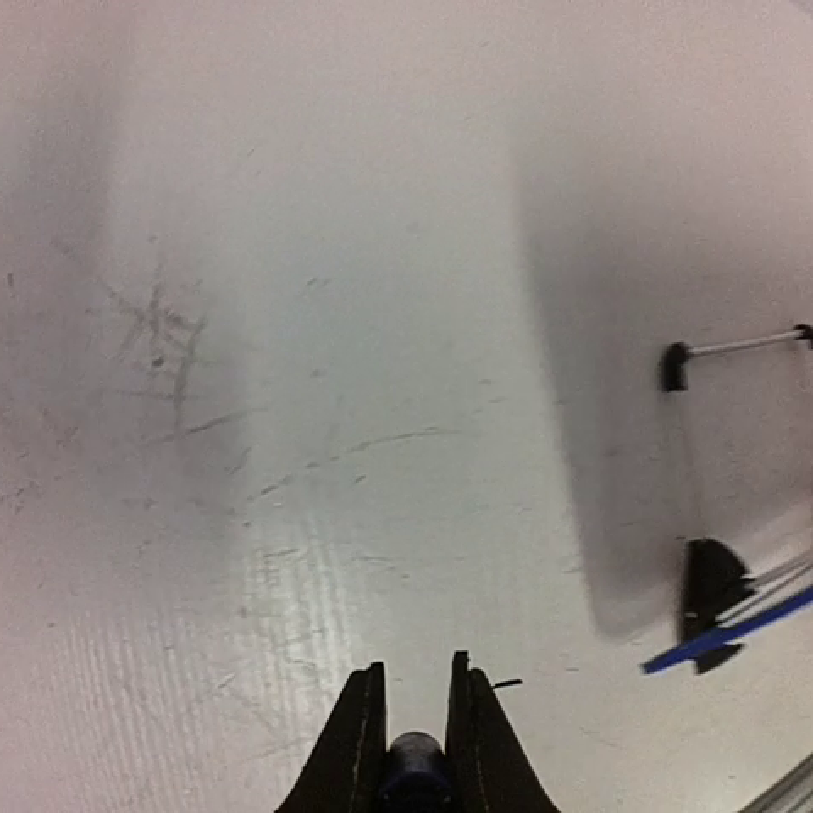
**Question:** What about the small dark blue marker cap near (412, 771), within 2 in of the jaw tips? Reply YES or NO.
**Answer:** YES

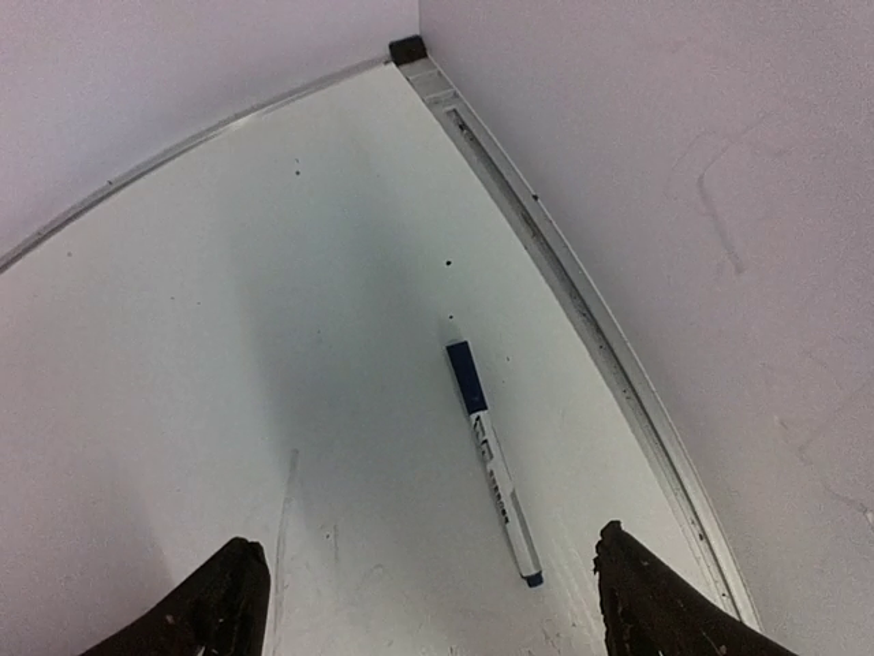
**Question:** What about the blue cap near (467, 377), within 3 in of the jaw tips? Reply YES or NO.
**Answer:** NO

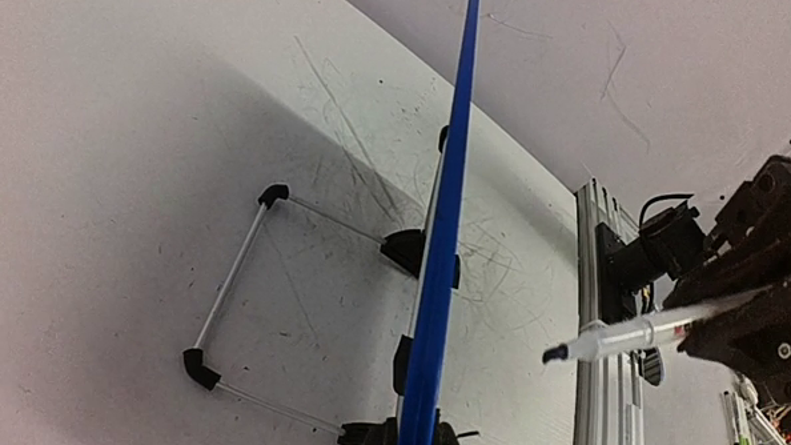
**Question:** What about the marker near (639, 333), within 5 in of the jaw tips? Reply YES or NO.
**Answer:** YES

